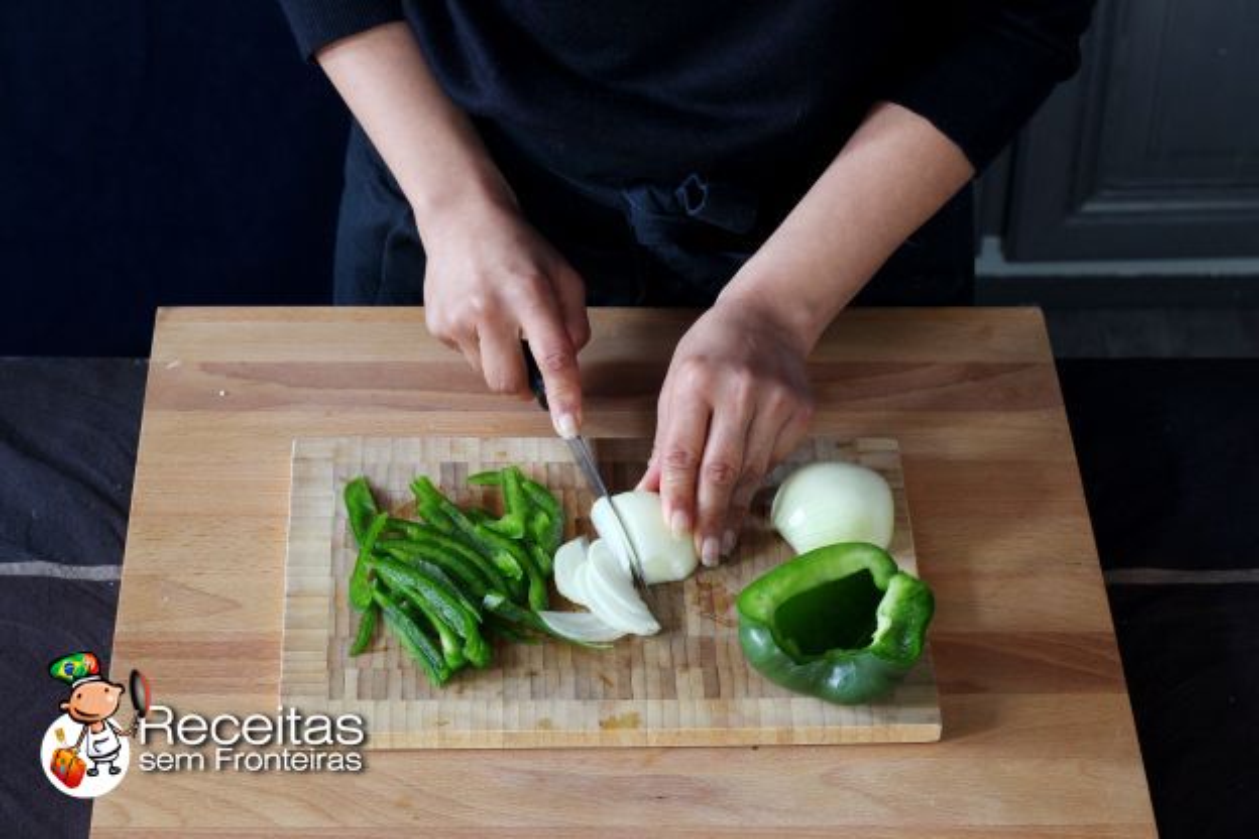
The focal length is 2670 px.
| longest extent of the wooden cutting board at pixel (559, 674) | 0.33m. |
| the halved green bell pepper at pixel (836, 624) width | 0.10m. |
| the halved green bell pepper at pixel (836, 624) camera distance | 1.36m. |
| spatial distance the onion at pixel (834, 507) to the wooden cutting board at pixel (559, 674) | 0.17m. |
